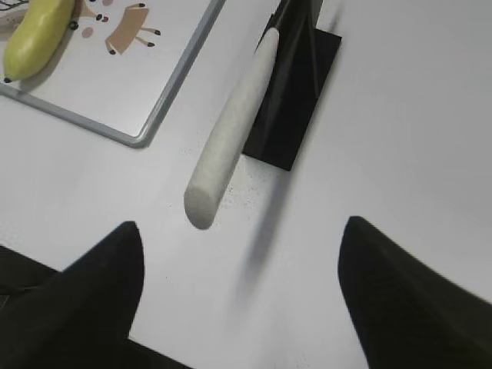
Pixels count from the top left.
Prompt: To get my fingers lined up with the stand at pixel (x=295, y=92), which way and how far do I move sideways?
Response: Right 5.4 cm.

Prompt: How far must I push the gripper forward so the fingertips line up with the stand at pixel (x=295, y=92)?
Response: 25.4 cm.

